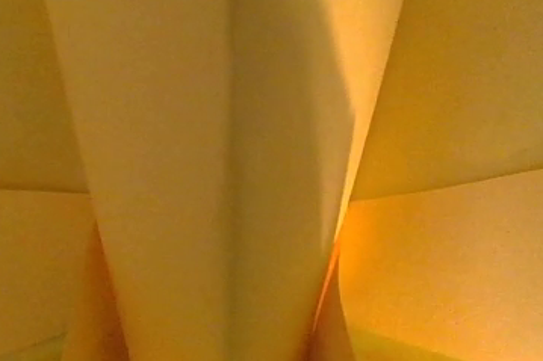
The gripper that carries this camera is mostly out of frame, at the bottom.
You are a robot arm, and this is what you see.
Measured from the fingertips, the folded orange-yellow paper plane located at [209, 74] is 2 inches away.
